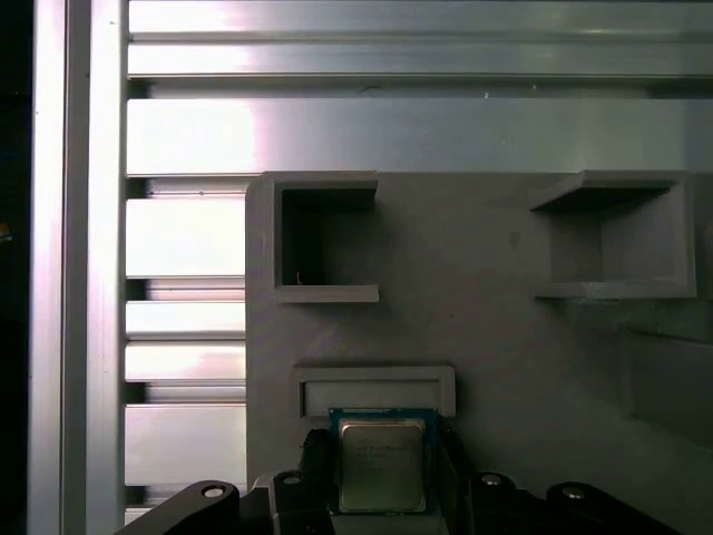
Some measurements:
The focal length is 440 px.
Question: Tell me which of the point at (351,47) and the point at (662,371) sits nearer to the lens.
Answer: the point at (662,371)

Question: From the camera, how far is the point at (50,479)?
Answer: 167 millimeters

Question: Please estimate how far the point at (622,183) lies from the point at (187,49).
Answer: 165 millimeters

Question: The point at (187,49) or the point at (622,183): which one is farther away from the camera?
Answer: the point at (187,49)

Question: depth from camera for the point at (292,139)
Answer: 173 millimeters

Question: If I drew a straight line from the point at (50,479) to the point at (351,47), how long would it be?
Answer: 205 millimeters

